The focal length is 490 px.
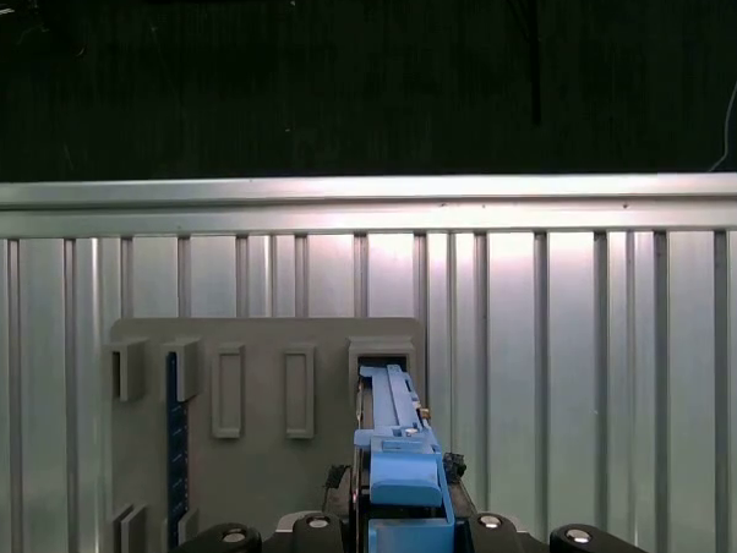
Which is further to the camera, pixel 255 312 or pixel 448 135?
pixel 448 135

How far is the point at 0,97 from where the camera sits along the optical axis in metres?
1.145

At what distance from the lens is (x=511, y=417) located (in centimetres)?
32.0

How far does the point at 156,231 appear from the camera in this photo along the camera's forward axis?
321 mm

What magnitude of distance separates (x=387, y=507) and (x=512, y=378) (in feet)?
0.723

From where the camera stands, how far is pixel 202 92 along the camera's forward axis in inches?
44.93

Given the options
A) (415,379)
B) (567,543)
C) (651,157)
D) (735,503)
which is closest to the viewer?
(567,543)

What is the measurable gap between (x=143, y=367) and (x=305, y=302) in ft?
0.367

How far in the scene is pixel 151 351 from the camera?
311mm

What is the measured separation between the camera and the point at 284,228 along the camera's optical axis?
1.051 ft

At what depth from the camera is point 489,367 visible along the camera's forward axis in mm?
319

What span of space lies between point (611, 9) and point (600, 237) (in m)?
1.086

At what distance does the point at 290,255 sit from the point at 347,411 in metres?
0.108

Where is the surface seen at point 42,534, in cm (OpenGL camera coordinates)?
(-22.3, -17.6, -32.2)

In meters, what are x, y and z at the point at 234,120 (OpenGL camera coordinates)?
(-0.317, 0.368, -1.140)

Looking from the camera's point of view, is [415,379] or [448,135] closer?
[415,379]

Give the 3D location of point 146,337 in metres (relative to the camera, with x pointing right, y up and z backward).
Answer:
(-0.145, -0.040, -0.312)

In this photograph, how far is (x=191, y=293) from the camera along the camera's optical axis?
0.321 m

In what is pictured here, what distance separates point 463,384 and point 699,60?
1219 millimetres

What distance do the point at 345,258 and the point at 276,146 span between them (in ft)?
2.930

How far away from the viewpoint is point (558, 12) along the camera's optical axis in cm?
112.8

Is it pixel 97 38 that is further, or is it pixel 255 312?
pixel 97 38

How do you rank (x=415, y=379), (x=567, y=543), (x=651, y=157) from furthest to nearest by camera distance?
(x=651, y=157)
(x=415, y=379)
(x=567, y=543)
